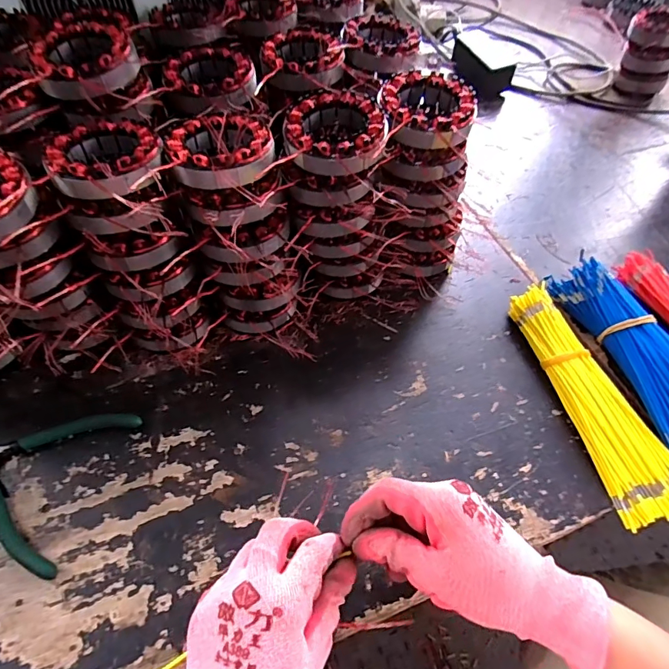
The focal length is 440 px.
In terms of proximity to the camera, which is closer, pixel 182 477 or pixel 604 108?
pixel 182 477

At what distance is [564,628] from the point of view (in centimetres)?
23.7

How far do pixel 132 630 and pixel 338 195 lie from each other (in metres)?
0.362

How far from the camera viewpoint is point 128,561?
33.6 centimetres

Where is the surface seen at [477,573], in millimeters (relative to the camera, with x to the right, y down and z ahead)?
(82, 136, 252)

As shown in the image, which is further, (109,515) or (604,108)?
(604,108)

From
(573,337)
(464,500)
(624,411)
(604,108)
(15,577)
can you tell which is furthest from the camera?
(604,108)

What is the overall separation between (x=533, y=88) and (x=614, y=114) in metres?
0.153

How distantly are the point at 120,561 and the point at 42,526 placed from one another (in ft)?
0.240

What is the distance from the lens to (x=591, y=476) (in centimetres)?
39.0

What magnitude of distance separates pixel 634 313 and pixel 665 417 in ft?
0.361

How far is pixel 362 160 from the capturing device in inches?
14.38

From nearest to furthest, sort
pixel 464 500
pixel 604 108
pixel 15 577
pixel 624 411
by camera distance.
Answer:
pixel 464 500, pixel 15 577, pixel 624 411, pixel 604 108

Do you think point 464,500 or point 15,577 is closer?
point 464,500

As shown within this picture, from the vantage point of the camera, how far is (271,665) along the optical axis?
224 millimetres

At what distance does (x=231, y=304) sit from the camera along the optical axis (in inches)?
17.27

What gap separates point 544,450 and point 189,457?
31.8 centimetres

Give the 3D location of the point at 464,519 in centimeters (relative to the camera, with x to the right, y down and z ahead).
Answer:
(7.7, 10.9, 26.1)

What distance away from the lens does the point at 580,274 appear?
0.481 m

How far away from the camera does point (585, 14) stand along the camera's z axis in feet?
3.249

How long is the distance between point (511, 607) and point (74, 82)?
495mm

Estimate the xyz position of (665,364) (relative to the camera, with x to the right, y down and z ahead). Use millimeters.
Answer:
(316, 29, 421)

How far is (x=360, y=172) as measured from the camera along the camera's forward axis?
372 millimetres
